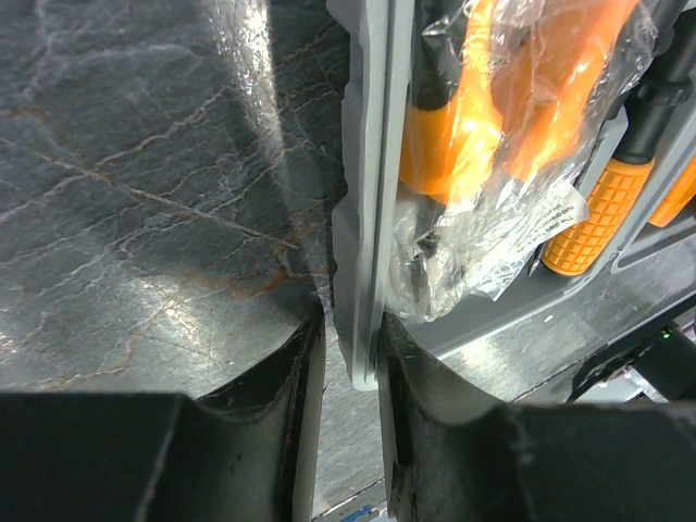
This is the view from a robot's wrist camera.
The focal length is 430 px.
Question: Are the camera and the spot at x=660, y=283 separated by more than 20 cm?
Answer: yes

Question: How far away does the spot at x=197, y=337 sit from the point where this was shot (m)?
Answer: Depth: 0.127 m.

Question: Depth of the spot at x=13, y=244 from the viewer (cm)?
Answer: That's 8.2 cm.

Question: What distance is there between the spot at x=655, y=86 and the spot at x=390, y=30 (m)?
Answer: Looks like 0.087 m.

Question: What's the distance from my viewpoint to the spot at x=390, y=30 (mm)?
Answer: It's about 68 mm away.

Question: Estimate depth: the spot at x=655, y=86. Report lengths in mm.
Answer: Its depth is about 112 mm.

